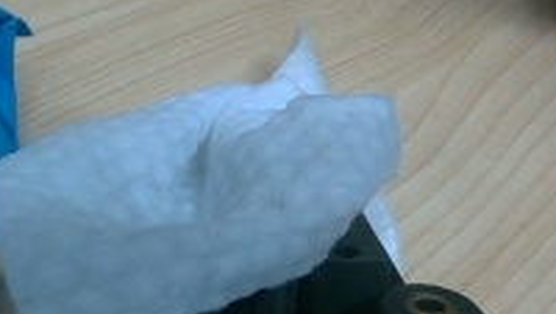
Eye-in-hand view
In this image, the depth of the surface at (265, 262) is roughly 77 mm.
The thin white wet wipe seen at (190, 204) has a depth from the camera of 87 mm.
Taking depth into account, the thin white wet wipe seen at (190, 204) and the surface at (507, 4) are 172 mm apart.
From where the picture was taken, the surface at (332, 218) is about 81 mm away.
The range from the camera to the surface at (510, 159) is 176 mm.
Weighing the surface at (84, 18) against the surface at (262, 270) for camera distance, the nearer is the surface at (262, 270).
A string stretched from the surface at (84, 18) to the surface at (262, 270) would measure 137 mm.
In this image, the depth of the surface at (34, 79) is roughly 167 mm.
